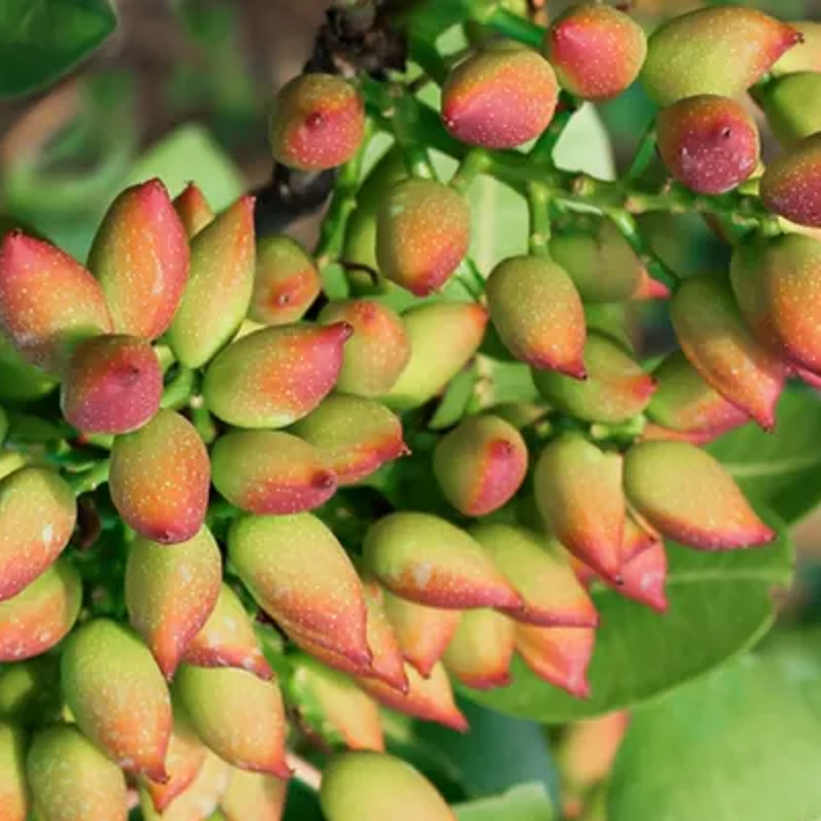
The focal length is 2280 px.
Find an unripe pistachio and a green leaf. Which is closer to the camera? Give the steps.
Unripe pistachio: pixel (80, 801), depth ≈ 26.6 cm
Green leaf: pixel (664, 637), depth ≈ 32.2 cm
Comparison: 26.6 < 32.2
Closer: unripe pistachio
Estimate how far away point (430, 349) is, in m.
0.281
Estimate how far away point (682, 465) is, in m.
0.282
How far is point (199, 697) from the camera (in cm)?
27.1
